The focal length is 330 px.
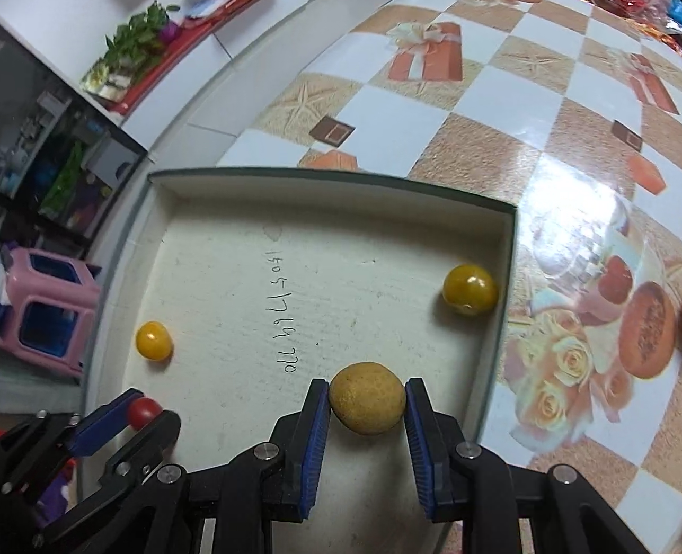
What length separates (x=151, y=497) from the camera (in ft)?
0.171

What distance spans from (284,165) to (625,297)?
8.20 inches

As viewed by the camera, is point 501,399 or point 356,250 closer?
point 501,399

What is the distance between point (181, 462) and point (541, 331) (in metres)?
0.203

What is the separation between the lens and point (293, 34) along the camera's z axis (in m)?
1.247

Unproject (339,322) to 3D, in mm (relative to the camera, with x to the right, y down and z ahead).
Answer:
(-1, 21, 149)

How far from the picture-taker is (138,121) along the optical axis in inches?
39.95

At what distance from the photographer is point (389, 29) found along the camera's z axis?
0.720ft

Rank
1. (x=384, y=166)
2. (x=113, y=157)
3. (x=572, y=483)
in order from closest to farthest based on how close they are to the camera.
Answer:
(x=572, y=483) < (x=384, y=166) < (x=113, y=157)

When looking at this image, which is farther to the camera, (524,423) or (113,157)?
(113,157)

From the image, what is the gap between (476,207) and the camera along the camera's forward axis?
123 mm

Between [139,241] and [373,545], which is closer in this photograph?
[373,545]

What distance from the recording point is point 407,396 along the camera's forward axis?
0.347 ft

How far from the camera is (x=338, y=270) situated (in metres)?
0.157

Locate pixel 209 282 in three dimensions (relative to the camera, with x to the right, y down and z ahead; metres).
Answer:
(-0.075, 0.002, 0.175)

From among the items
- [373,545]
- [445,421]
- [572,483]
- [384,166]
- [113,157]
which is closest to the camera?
[572,483]

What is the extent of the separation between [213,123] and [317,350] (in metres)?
1.307

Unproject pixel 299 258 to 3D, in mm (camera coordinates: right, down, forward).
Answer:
(-21, -9, 164)

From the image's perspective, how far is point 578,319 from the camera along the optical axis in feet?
0.405

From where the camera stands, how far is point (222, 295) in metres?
0.170

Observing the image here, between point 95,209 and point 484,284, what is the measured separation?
1.458 m

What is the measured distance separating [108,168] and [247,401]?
1348 millimetres

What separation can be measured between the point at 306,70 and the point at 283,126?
2.55 inches
